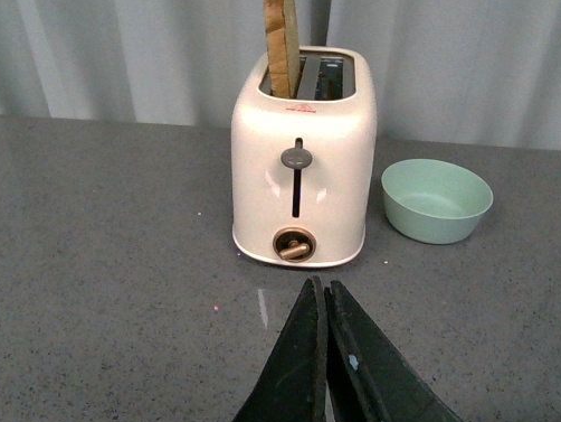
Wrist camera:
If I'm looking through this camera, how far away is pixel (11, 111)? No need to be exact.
It's about 30 inches away.
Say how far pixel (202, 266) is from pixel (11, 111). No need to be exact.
Close to 21 inches.
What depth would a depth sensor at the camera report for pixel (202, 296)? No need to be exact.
16 inches from the camera.
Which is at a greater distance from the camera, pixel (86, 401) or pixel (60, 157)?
Pixel (60, 157) is further away.
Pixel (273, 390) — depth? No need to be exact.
3 inches.
